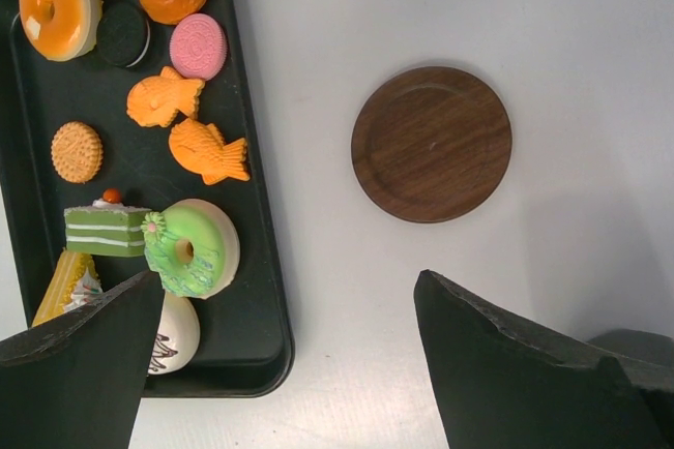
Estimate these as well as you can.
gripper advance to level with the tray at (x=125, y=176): 171 mm.
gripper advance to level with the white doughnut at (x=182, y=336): 57 mm.
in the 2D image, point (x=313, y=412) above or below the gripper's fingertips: Below.
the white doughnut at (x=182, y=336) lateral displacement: Left by 76 mm.
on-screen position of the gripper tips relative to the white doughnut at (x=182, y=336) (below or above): Above.
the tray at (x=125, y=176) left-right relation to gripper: Left.
